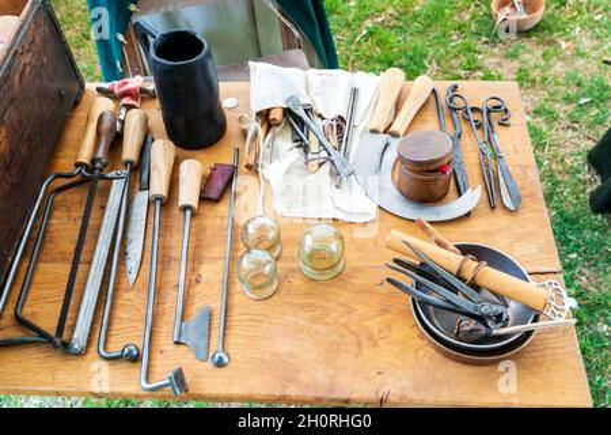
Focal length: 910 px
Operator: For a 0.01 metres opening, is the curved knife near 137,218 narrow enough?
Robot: No
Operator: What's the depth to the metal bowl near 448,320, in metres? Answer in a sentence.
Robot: The estimated depth of the metal bowl near 448,320 from the camera is 1.273 metres.
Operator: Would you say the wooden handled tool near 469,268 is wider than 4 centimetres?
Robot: No
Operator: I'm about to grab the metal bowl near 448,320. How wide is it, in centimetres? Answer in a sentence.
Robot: To fit around the metal bowl near 448,320, the fingers should spread 15.8 centimetres.
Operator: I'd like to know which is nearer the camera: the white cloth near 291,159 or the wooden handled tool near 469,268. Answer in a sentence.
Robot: Between the white cloth near 291,159 and the wooden handled tool near 469,268, the one closer to the camera is the wooden handled tool.
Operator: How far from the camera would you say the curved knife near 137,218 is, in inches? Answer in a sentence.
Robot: In camera coordinates, the curved knife near 137,218 has a depth of 55.4 inches.
